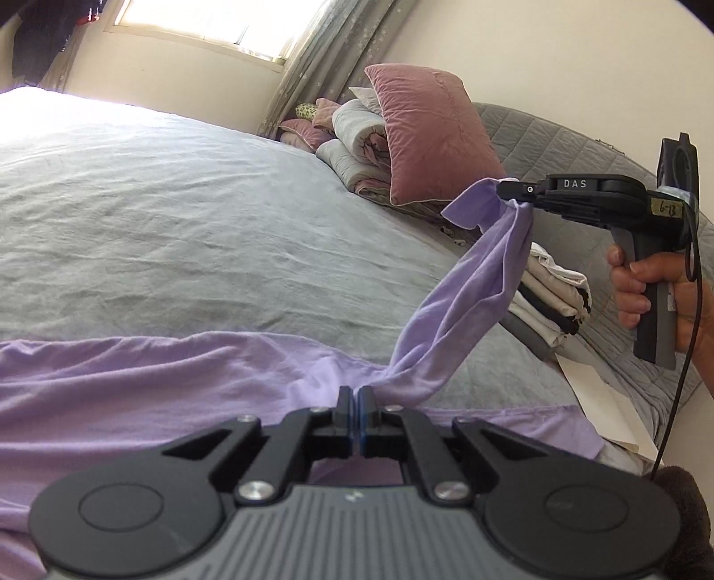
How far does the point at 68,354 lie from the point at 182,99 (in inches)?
97.25

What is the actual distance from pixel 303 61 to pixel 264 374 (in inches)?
96.34

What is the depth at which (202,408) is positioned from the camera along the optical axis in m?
0.183

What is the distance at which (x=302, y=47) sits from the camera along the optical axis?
1.762 meters

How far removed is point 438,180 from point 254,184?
0.557 m

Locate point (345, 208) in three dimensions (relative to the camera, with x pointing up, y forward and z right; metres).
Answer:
(0.264, 0.802, -0.023)

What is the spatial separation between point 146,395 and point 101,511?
0.145m

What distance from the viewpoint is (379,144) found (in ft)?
3.313

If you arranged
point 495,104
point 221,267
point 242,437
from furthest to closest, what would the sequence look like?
point 495,104, point 221,267, point 242,437

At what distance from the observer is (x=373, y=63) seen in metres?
2.094

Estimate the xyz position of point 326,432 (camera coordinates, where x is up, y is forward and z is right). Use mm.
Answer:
(-36, 99, -9)

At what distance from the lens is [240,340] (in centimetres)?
24.1

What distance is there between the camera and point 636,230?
189mm

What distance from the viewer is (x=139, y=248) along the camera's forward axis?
0.938 feet

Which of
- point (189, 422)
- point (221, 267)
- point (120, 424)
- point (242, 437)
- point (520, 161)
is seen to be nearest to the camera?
point (242, 437)

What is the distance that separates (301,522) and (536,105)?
1712 mm

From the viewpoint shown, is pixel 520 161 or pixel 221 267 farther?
pixel 520 161

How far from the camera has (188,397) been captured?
0.602ft

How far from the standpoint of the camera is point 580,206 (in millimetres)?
219

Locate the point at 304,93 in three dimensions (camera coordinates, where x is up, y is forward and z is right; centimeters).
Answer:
(160.8, 203.2, -36.6)

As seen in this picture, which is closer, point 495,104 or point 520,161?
point 520,161

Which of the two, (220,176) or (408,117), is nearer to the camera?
(220,176)

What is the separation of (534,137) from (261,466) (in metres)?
1.510
